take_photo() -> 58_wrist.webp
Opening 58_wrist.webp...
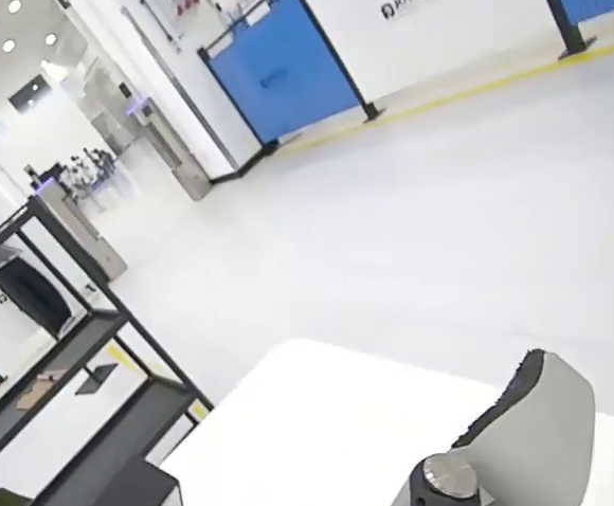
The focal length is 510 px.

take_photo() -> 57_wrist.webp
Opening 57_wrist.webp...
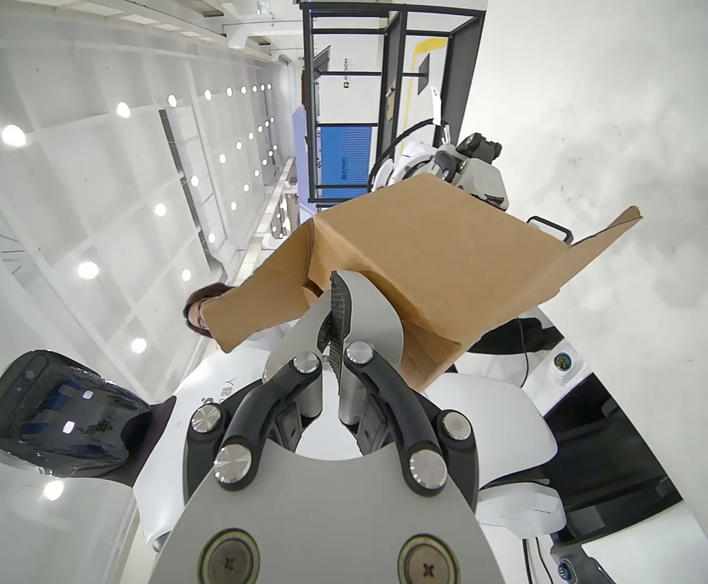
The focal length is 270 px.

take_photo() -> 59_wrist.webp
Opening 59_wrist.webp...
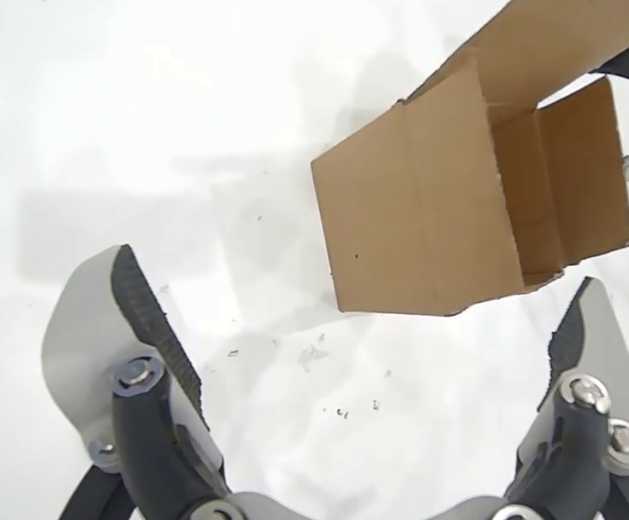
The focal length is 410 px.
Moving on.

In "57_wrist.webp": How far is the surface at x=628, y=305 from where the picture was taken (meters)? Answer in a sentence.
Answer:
The surface at x=628, y=305 sits about 0.26 meters away.
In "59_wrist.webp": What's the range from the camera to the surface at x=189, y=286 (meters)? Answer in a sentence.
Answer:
The camera is 0.19 meters from the surface at x=189, y=286.
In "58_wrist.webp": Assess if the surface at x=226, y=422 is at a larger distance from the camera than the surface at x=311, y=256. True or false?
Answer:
false
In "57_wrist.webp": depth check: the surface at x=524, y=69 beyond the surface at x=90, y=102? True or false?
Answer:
false
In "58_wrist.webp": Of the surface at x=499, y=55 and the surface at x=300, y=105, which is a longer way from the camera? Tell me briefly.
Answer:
the surface at x=300, y=105
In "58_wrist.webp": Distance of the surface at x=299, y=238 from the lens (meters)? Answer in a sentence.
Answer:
It's roughly 2.87 meters from the lens.
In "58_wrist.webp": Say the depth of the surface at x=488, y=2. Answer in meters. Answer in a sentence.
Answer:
It's roughly 2.97 meters from the lens.
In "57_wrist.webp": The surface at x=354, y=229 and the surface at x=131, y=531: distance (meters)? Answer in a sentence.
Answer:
It's about 4.31 meters.
